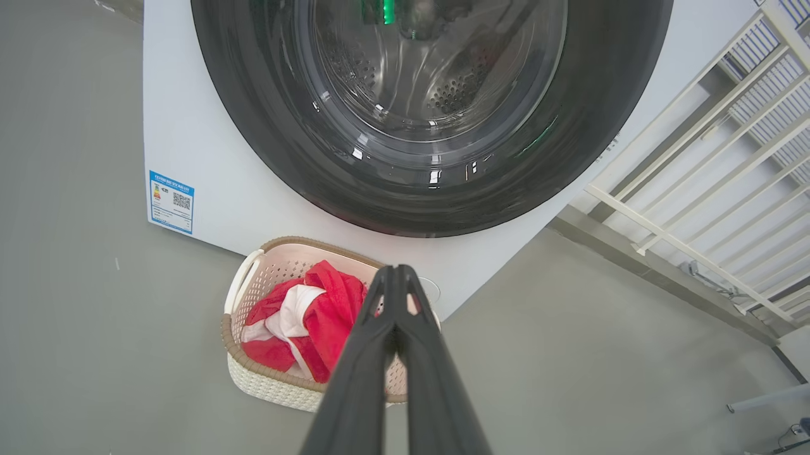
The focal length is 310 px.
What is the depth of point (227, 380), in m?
0.442
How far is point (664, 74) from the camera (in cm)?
34.2
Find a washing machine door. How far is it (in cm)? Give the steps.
Pixel: (266, 126)
Opposite edges: (232, 119), (626, 119)
Apparent size = 626 − 232 = 394 px
Real size ≈ 48.2 cm
Distance from the camera = focal length × real size / apparent size = 310 × 48.2 / 394 = 37.9 cm
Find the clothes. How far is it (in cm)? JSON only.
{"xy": [330, 309], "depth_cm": 45.3}
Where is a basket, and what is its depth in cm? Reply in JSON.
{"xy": [259, 385], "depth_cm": 41.3}
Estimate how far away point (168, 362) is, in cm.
41.7
